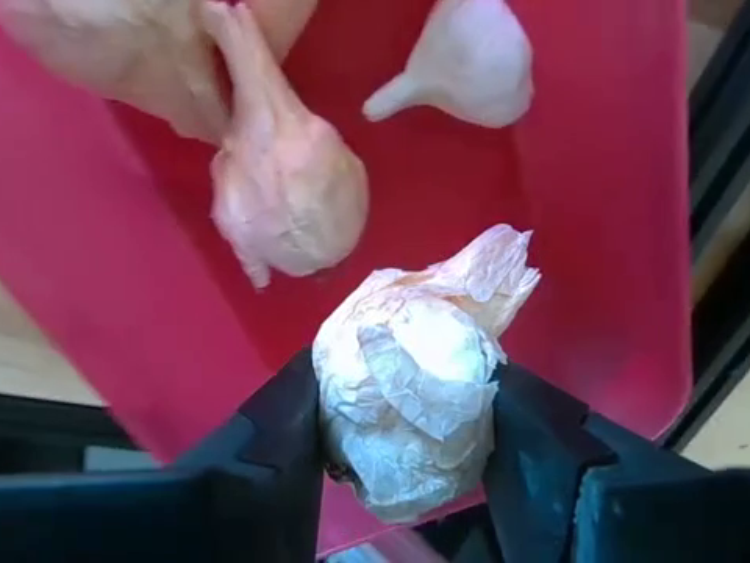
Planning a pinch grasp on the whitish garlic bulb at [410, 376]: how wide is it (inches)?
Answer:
1.3 inches
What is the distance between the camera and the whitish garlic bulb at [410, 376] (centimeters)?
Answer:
8.8 centimeters
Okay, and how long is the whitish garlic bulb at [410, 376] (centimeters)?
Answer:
5.2 centimeters
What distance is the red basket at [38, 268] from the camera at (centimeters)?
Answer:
9.6 centimeters
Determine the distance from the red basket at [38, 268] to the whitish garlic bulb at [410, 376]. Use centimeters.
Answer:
7.3 centimeters
